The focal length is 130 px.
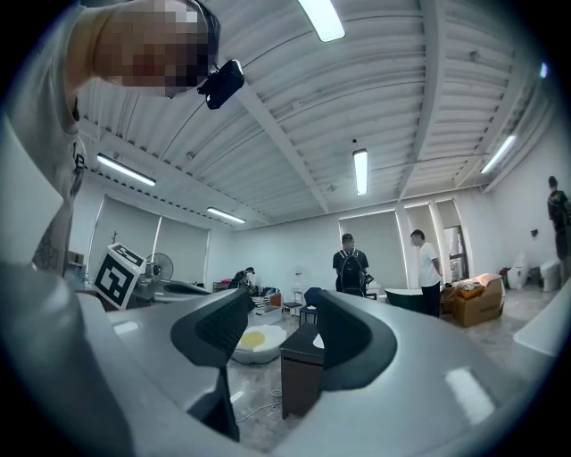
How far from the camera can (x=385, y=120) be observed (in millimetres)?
1167

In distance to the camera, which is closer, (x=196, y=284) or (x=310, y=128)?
(x=310, y=128)

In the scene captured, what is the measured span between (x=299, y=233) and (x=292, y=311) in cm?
214.0

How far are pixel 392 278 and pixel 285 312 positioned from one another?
2787 millimetres

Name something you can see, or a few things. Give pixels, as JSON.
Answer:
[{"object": "cabinet", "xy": [300, 376]}]

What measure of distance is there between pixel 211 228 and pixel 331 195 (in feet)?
13.232

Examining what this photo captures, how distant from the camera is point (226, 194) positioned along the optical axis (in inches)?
113.09

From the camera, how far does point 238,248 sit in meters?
4.838

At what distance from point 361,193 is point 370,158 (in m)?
0.656

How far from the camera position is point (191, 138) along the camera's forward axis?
141.3 cm

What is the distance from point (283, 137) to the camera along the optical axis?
1.477 m

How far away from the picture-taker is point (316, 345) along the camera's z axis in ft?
2.309

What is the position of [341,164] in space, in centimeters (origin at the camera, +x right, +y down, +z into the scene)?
(92.9, -101.6, 202.1)

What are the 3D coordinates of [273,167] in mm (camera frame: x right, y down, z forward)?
(-190, -973, 2120)

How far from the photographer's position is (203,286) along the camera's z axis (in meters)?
3.870

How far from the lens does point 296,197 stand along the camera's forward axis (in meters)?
3.117

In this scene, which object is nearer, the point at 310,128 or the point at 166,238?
the point at 310,128

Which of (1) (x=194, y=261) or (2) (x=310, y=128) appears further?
(1) (x=194, y=261)
